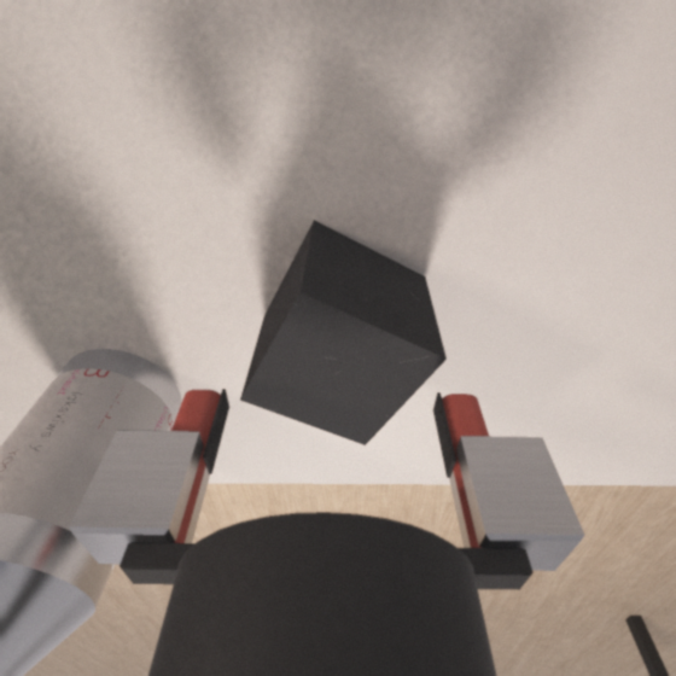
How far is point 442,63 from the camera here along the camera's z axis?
133mm

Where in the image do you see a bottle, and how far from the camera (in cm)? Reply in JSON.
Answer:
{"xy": [53, 489], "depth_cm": 15.6}

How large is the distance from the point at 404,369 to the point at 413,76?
3.76 inches

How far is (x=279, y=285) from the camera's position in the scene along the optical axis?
0.187 m

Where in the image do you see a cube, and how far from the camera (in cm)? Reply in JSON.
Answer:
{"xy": [344, 338], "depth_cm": 13.6}

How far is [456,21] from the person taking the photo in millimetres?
127

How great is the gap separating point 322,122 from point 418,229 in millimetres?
54

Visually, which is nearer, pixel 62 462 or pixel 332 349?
pixel 332 349

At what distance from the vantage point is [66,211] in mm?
168

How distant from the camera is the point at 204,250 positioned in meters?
0.177

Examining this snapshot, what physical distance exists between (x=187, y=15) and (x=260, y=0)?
2.3 cm

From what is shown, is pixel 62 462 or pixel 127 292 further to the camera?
pixel 127 292

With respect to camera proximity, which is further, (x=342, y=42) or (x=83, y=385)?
(x=83, y=385)

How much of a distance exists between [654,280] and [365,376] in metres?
0.135

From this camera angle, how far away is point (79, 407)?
183 millimetres

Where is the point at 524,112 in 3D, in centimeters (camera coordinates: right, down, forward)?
(6.3, -7.6, 14.1)

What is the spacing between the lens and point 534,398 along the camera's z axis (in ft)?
0.743

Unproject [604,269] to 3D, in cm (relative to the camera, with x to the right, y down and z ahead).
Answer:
(11.2, -2.9, 17.7)

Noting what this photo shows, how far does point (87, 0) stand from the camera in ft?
0.414
